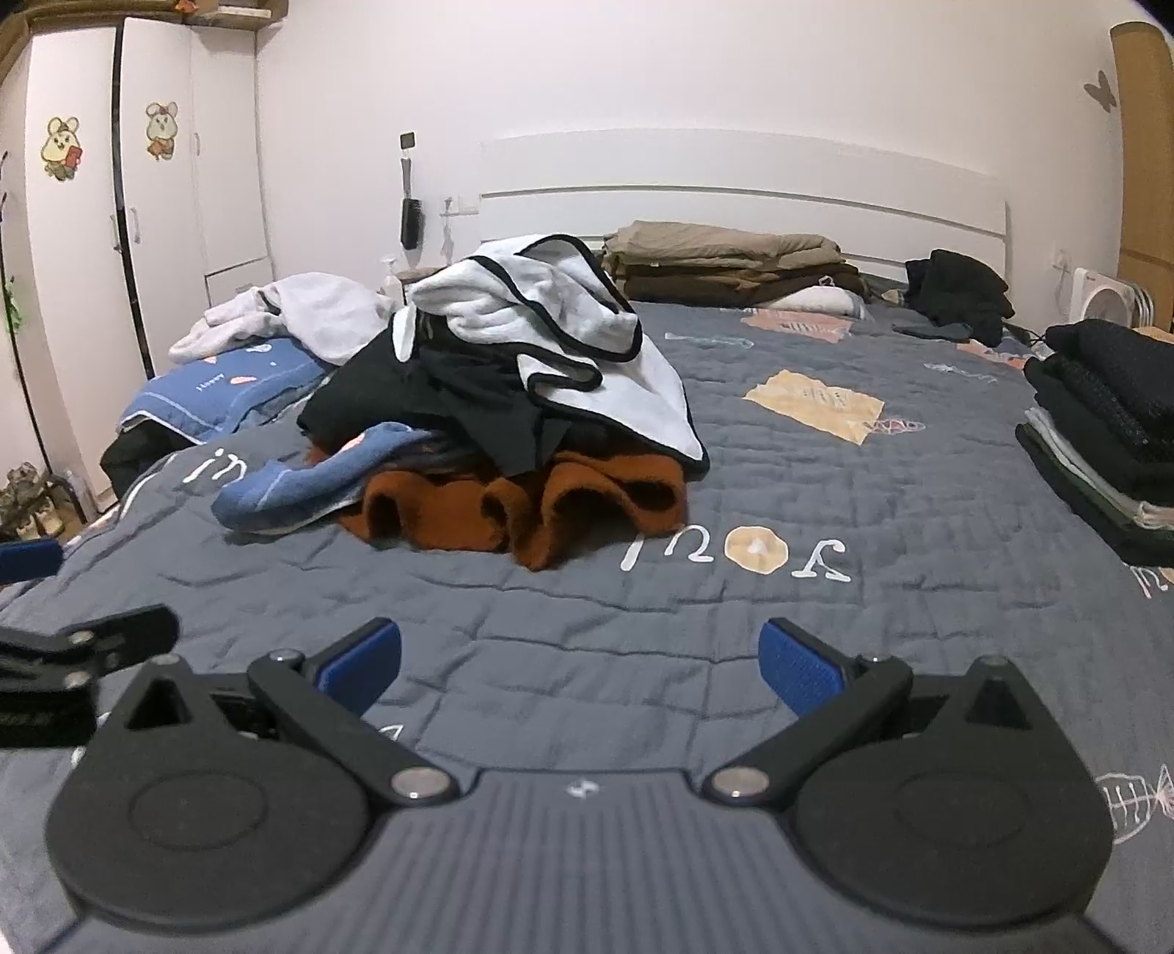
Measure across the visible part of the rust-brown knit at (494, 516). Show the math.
Actual span ≈ 30.3 cm
Endpoints: (353, 532), (685, 495)
Span in the image = √((685 - 353)² + (532 - 495)²) = 334 px
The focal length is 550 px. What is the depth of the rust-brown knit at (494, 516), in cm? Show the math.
Distance from the camera = focal length · actual span / span in the image = 550 · 30.3 / 334 = 49.9 cm
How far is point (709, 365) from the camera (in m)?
0.880
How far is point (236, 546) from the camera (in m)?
0.466
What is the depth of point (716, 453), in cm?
60.7
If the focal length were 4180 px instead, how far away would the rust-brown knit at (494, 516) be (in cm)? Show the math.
Distance from the camera = focal length · actual span / span in the image = 4180 · 30.3 / 334 = 379.2 cm
